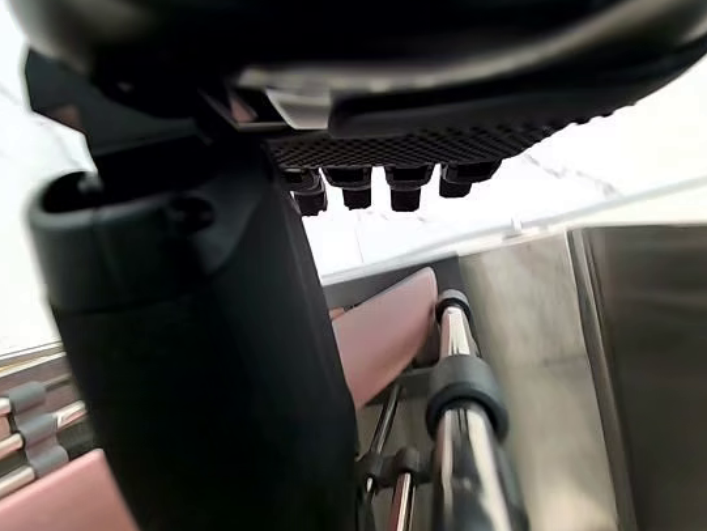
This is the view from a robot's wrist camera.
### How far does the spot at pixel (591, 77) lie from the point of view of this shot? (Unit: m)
0.053

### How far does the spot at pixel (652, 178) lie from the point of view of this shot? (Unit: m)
0.348

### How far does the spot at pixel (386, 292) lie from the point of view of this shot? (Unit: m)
0.173

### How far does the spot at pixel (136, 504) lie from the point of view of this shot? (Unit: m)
0.060

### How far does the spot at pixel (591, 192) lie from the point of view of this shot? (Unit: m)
0.364

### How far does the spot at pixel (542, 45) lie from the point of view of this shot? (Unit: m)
0.048

